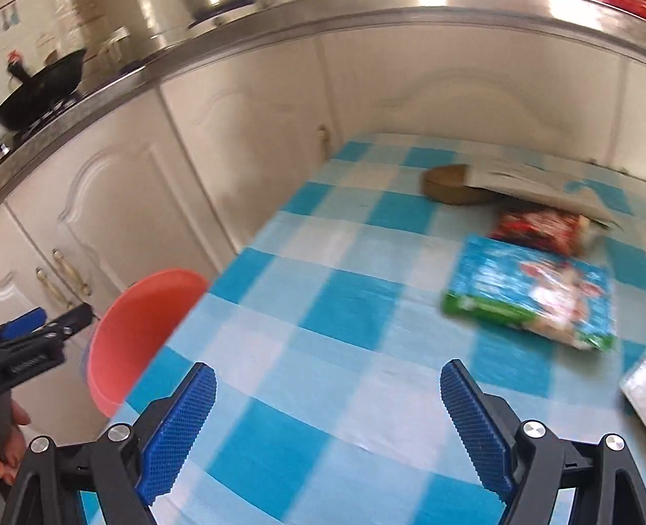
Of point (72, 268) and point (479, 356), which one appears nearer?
point (479, 356)

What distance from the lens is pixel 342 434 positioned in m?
0.151

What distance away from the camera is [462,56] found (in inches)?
11.73

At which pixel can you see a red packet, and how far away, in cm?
[539,227], 19.4 cm

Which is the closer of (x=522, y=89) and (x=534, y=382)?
(x=534, y=382)

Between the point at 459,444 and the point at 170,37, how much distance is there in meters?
1.181

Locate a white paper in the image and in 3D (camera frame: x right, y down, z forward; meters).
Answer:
[534, 183], at (0.180, -0.070, 0.223)

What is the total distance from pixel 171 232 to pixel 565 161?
79.2 centimetres

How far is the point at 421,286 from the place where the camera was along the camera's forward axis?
213mm

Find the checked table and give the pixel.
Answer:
(329, 353)

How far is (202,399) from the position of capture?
0.097m

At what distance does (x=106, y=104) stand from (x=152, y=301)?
1.363 ft

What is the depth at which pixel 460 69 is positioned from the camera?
0.312 m

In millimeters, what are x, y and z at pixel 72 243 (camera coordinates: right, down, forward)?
(-503, -47, 491)

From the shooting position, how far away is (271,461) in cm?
14.5

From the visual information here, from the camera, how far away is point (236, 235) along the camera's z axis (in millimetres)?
853

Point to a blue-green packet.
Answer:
(530, 298)

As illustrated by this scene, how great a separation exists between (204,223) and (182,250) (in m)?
0.095

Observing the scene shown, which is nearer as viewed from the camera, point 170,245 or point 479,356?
point 479,356

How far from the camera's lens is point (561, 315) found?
0.500ft

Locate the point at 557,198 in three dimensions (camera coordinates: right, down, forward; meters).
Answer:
(0.189, -0.055, 0.203)
